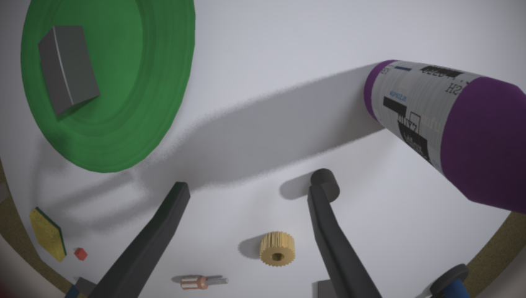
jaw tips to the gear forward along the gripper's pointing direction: 4.0 centimeters.
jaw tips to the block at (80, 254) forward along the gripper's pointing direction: 4.9 centimeters.
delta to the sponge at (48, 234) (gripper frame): Left: 36.8 centimeters, down: 16.6 centimeters and forward: 3.7 centimeters.
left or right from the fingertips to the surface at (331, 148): Right.
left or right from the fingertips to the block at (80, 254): Left.
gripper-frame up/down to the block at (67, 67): Up: 7.6 centimeters.
